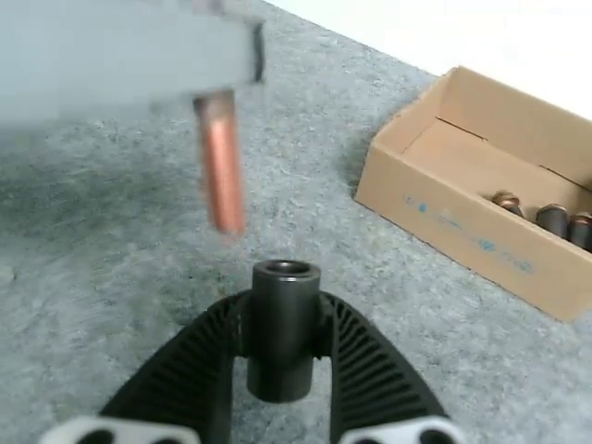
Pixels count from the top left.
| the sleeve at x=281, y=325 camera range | 11.3 cm |
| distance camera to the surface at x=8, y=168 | 27.1 cm |
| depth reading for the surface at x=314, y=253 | 25.9 cm |
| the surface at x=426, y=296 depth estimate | 24.9 cm |
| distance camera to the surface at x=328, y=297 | 12.6 cm |
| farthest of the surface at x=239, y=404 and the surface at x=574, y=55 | The surface at x=574, y=55 |
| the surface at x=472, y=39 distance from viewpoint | 40.7 cm |
